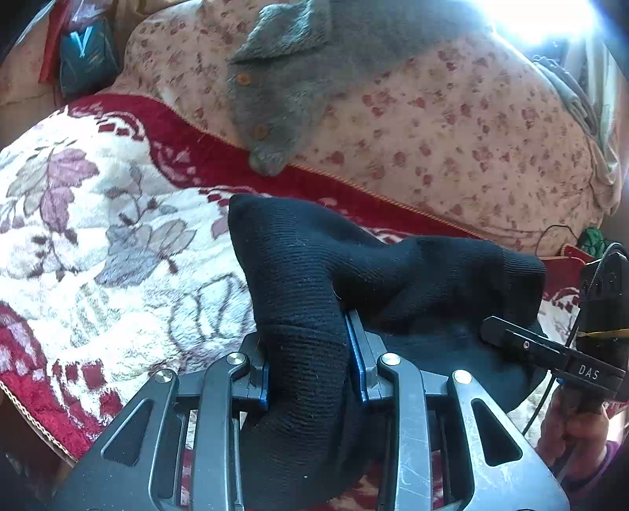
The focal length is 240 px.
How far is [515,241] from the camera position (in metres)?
0.435

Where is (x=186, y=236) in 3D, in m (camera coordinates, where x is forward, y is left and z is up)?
(0.250, 0.142, 0.024)

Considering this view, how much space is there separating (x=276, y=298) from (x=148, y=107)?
0.456 m

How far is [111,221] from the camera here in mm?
229

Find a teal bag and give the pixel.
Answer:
[84,54]

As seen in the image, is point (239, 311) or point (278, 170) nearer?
point (239, 311)

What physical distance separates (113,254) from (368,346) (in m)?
0.281

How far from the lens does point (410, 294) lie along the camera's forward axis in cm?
13.5

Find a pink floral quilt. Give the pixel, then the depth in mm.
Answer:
(451,130), 391 mm

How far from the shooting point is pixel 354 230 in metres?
0.130

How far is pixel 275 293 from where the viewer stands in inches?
3.33

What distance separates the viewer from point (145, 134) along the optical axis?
11.13 inches

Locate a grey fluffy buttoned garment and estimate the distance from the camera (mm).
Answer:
(291, 87), 332 mm

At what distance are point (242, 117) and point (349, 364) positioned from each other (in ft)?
1.402

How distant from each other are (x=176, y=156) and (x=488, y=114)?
0.640 m

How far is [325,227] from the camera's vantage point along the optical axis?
0.115 meters

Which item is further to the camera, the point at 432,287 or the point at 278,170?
the point at 278,170

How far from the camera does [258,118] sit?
1.187 feet

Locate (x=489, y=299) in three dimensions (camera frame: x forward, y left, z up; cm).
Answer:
(14.9, -13.8, -3.2)

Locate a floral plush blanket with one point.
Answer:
(98, 220)

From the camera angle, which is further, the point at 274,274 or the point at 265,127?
the point at 265,127
